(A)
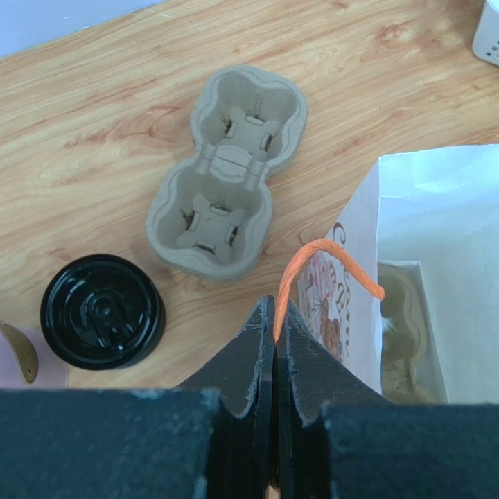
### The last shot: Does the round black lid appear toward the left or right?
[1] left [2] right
[1]

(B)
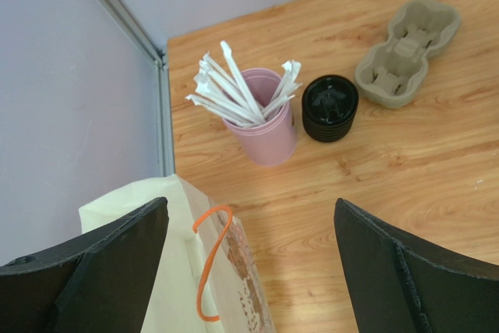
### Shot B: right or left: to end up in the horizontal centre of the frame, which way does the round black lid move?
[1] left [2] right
[1]

